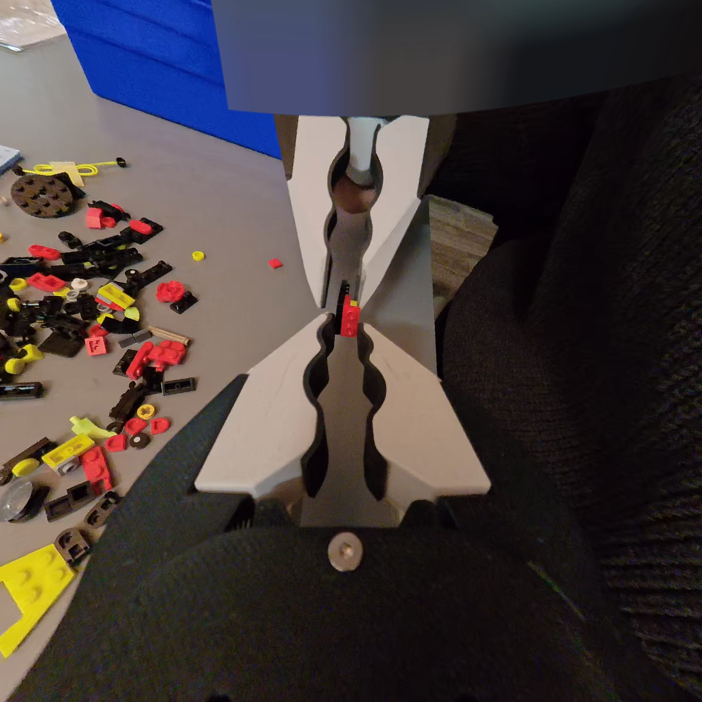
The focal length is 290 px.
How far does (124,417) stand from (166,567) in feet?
0.420

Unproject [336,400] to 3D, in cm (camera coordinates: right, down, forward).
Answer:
(-0.9, 3.3, 19.4)

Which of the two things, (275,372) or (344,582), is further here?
(275,372)

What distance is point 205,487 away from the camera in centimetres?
6.4

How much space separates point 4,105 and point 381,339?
1.325ft

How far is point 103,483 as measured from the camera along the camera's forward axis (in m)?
0.137

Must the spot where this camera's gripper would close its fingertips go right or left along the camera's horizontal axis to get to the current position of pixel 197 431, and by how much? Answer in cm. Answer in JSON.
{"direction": "left", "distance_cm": 4.0}

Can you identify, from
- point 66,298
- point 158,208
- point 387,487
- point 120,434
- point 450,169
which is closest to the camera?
point 387,487

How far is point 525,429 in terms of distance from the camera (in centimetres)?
16.5

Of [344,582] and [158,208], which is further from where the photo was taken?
[158,208]

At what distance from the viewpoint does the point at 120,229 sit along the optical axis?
0.721 feet

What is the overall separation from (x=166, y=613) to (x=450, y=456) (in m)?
0.059

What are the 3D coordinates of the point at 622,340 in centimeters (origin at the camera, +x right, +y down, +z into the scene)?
(13.2, -0.5, 14.4)

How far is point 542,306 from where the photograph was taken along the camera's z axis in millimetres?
205

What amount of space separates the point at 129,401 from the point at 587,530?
0.222m

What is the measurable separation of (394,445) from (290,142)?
15.3 centimetres

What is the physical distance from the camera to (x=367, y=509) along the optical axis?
6.43 inches

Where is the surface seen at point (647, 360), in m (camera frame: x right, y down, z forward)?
(0.129, 0.004, 0.128)

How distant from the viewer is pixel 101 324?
17.1 cm

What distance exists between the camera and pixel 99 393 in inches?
6.21

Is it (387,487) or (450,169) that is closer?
(387,487)

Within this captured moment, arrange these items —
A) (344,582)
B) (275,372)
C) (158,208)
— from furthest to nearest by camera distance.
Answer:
1. (158,208)
2. (275,372)
3. (344,582)

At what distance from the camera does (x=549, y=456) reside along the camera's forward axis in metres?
0.151

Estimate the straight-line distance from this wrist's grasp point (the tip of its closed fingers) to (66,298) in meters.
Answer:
0.176

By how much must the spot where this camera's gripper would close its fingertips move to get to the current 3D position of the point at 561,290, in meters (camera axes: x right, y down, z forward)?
(0.137, -0.025, 0.039)

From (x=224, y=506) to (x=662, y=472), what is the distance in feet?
0.486

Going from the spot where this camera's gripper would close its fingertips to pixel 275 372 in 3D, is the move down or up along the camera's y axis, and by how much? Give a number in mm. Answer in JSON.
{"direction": "down", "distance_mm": 21}
